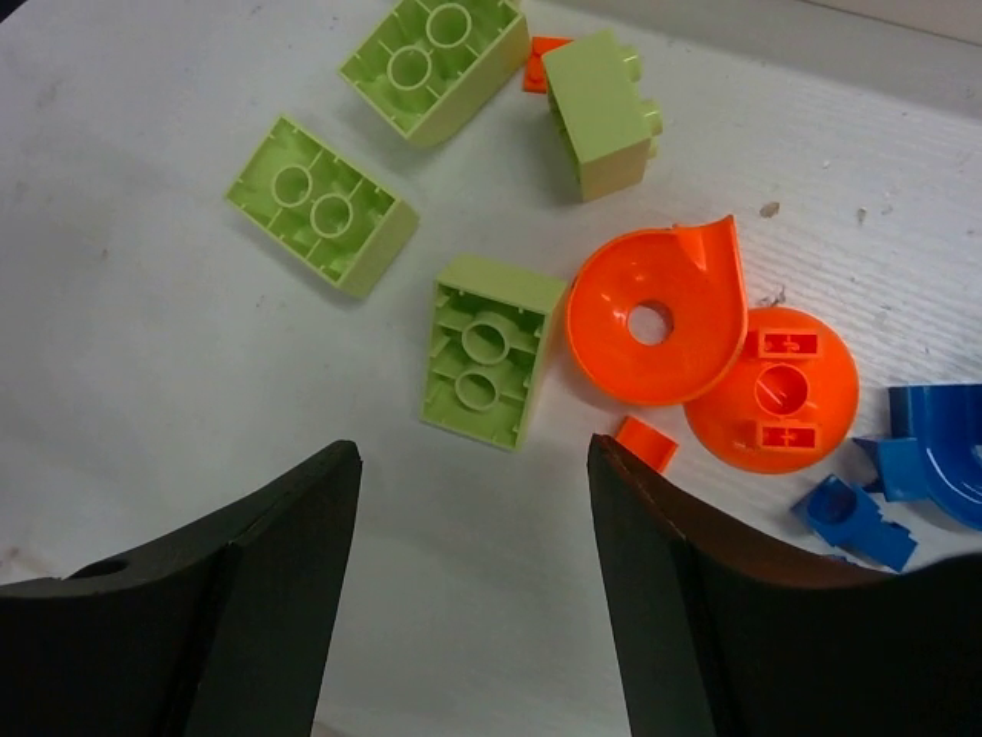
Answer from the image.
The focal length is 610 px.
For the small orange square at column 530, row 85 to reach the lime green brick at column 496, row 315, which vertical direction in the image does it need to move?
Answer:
down
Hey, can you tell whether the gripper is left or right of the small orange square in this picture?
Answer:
left
